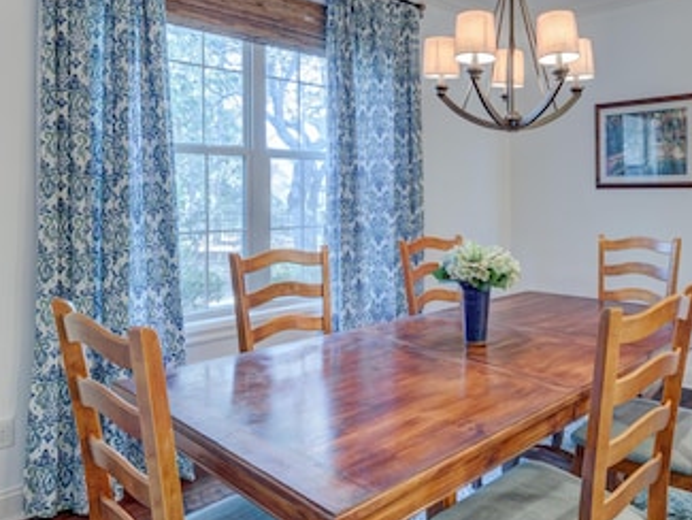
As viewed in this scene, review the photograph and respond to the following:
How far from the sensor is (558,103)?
14.5 ft

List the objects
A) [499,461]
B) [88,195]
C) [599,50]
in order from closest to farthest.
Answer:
[499,461] < [88,195] < [599,50]

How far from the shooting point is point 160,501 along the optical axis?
1.24m

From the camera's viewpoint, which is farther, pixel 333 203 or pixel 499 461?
pixel 333 203

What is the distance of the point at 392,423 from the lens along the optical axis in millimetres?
1473

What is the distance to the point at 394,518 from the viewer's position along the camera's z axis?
1178 millimetres

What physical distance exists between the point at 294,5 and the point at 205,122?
0.83m

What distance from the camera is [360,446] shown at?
53.6 inches

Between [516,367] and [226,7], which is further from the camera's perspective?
[226,7]

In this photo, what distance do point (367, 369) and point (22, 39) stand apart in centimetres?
198

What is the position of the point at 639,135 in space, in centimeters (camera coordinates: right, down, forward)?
(205, -87, 380)

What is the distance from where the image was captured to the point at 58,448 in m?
2.77

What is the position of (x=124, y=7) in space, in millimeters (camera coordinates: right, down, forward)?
(-917, -1093, 2737)

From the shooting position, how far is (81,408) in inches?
61.2

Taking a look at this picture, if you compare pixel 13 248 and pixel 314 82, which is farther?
pixel 314 82

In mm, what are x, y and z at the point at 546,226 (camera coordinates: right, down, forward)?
(1582, -257, 4492)

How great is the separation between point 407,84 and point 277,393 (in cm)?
258

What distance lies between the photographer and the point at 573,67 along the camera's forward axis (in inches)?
87.3

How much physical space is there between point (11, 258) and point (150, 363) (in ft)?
6.02

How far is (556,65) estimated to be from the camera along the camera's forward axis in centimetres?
203

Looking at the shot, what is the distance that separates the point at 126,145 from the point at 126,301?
2.17ft

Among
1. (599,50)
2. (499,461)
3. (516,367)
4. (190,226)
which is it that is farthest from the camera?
(599,50)

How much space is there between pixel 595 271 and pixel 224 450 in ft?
11.4
